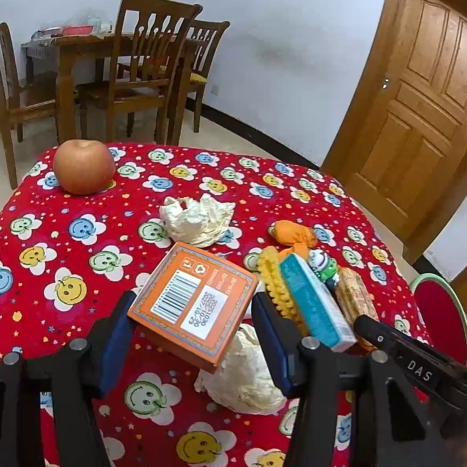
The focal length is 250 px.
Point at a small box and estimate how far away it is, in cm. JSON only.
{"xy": [192, 304], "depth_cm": 9.7}
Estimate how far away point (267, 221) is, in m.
0.296
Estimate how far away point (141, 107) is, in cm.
108.3
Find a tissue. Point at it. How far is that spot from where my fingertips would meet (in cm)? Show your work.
Where the fingertips would meet: at (197, 297), depth ~ 13.1 cm
Tissue: at (199, 225), depth ~ 21.8 cm
Ahead = object depth - fingertip depth = 21.8 - 13.1 = 8.7 cm
Right of the fingertips ~ 0.2 cm
Down from the fingertips ~ -4.1 cm
Distance = sqrt(ahead**2 + right**2 + down**2) = sqrt(8.7**2 + 0.2**2 + (-4.1)**2) = 9.6 cm
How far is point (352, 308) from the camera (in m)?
0.185
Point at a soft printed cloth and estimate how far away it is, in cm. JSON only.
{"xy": [52, 267], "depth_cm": 19.3}
